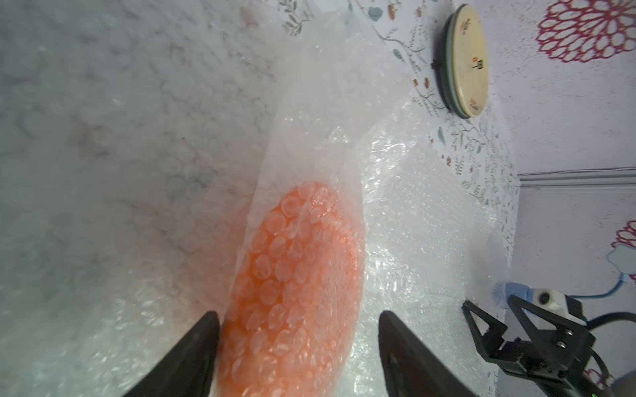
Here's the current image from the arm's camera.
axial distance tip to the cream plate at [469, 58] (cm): 31
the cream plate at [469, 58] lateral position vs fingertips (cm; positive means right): 24
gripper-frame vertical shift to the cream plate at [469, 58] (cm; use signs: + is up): 11
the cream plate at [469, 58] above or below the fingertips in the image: above
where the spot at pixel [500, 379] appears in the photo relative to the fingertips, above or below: below
